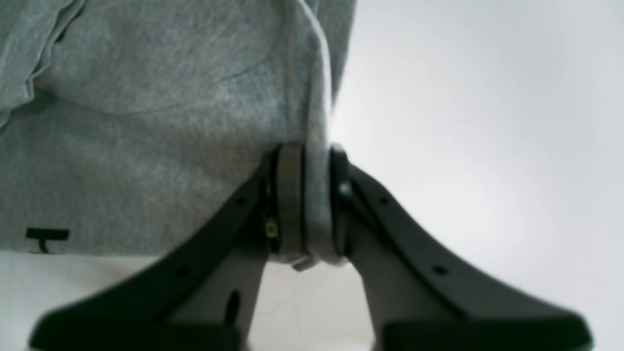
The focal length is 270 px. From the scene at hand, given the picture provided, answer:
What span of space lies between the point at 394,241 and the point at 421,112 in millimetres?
70

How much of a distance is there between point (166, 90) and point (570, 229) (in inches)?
6.91

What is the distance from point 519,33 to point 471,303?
11.4cm

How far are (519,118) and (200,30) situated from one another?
0.141 meters

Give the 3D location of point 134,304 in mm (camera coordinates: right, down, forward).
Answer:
(-33, 23, 48)

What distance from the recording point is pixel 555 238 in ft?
0.332

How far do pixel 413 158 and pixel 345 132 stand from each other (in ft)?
0.102

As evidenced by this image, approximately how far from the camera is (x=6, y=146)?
0.133 m

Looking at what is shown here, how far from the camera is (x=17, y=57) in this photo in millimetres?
123

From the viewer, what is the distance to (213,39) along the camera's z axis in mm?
119

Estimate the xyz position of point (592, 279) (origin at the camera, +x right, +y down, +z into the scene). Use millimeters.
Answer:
(104, 39, 98)

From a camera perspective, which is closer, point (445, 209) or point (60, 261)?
point (445, 209)

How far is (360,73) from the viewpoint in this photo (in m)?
0.120

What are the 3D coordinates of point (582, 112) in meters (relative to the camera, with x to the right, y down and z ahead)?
(0.103, -0.024, 0.101)

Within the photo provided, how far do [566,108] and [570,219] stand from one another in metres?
0.043

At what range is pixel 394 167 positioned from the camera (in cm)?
11.5

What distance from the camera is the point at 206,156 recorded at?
12.0 centimetres

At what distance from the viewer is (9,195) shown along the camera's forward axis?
13.4 centimetres

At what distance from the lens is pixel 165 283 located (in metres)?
0.053
